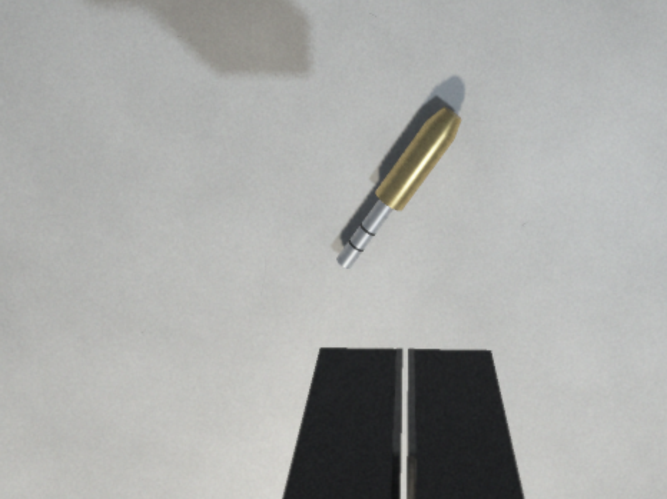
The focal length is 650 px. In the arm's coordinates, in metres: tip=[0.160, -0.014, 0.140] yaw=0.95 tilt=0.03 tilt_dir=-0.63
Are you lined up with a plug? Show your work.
Plug: pixel (404, 179)
Going straight down, the gripper lands at: (407, 192)
Offset right in the picture ≈ -0.001 m
Offset up in the picture ≈ 0.005 m
Picture right, in the arm's axes = (cos(yaw), sin(yaw)) = (cos(0.95), sin(0.95)) = (0.582, 0.813)
Picture up, in the arm's axes = (-sin(yaw), cos(yaw)) = (-0.813, 0.582)
Move = offset right × picture right + offset up × picture up = -0.001 × (0.582, 0.813) + 0.005 × (-0.813, 0.582) = (-0.005, 0.002) m
Goal = tip + move = (0.160, -0.014) + (-0.005, 0.002) = (0.155, -0.012) m
Distance to move = √((-0.005)² + 0.002²) = 0.005 m
Lined up (within 0.02 m)? 0.005 < 0.02, so yes
